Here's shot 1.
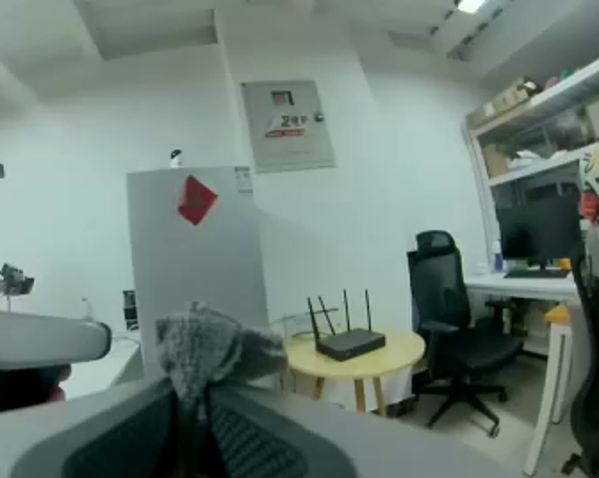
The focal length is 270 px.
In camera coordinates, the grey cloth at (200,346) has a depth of 0.09 m.
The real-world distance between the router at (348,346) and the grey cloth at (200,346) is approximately 1.06 m.
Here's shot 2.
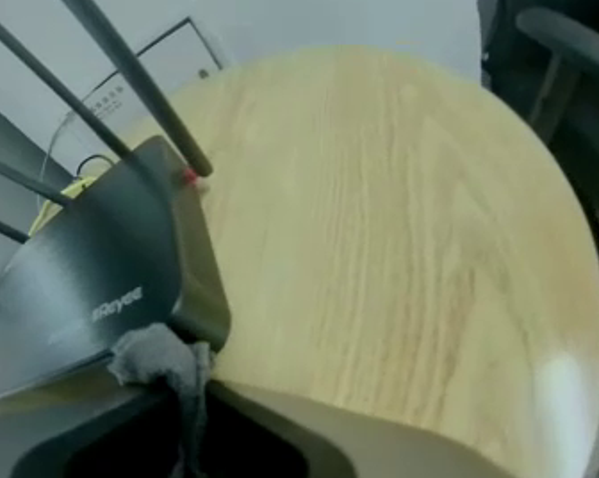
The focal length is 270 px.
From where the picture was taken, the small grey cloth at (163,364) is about 0.09 m away.
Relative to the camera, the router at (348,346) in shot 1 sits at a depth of 1.05 m.
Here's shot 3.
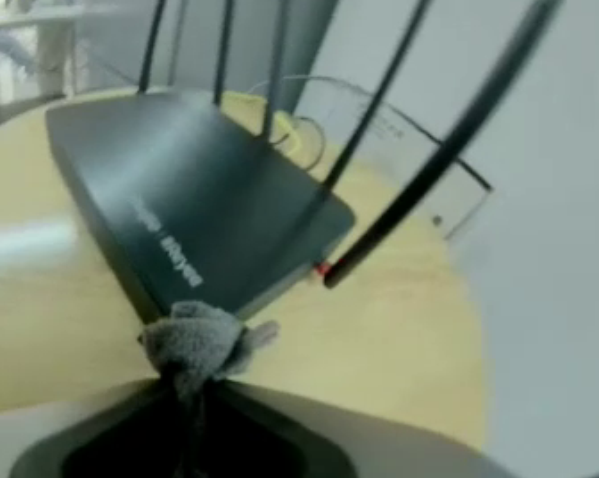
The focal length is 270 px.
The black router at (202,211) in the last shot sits 0.18 m from the camera.
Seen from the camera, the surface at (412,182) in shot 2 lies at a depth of 0.15 m.
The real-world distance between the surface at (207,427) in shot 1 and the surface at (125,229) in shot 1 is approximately 1.65 m.
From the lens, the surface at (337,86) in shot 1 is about 1.70 m away.
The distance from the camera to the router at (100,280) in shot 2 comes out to 0.11 m.
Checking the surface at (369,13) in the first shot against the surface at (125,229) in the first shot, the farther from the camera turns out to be the surface at (369,13) in the first shot.
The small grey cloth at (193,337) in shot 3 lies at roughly 0.09 m from the camera.
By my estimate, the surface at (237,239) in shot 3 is 0.18 m from the camera.
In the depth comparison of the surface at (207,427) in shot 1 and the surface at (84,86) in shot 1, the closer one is the surface at (207,427) in shot 1.
